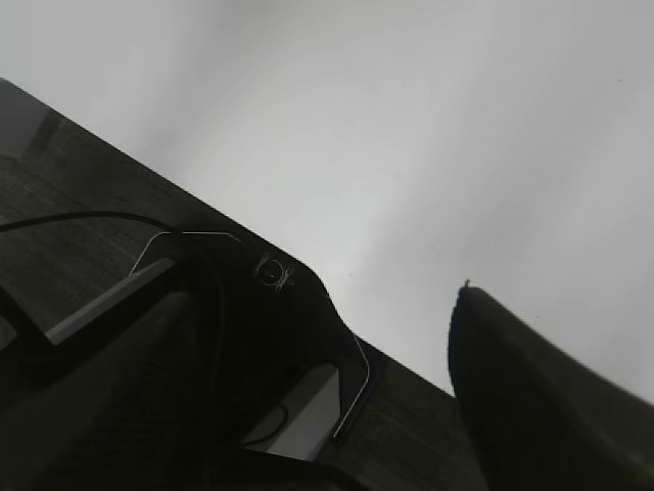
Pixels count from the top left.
Kindly provide the distance between the point at (585,266) and the point at (485,153). Report lengths in millimeters.
=> About 80 mm
Distance from the point at (520,386) to the point at (289,167) (millimeters)?
=> About 238 mm
Out of the point at (246,220) and the point at (520,386), which is closer in?
=> The point at (520,386)
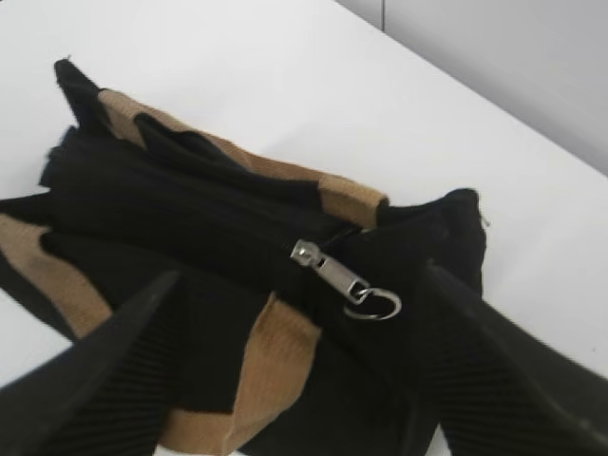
Kindly provide the distance between the point at (335,107) and the point at (59,408). Report lengths in millimeters.
=> About 343 mm
Distance from the point at (587,28) to the point at (229,63) (millimeters)?
=> About 276 mm
Out of the point at (59,408) and the point at (79,18), which is closer in?
=> The point at (59,408)
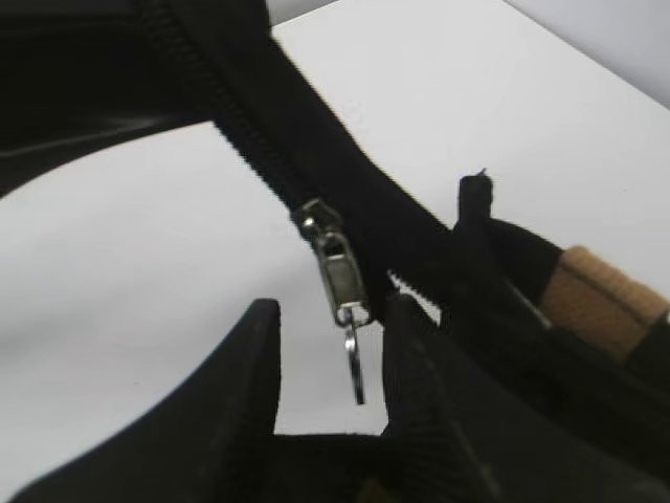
Kindly provide the distance between the point at (13,241) and the point at (421,73). Report lengths in millimeters.
=> About 344 mm
Distance from the point at (197,202) to the point at (646,166) (millimeters)?
=> About 305 mm
Out of the point at (421,73) and the point at (646,166), which is closer in?
=> The point at (646,166)
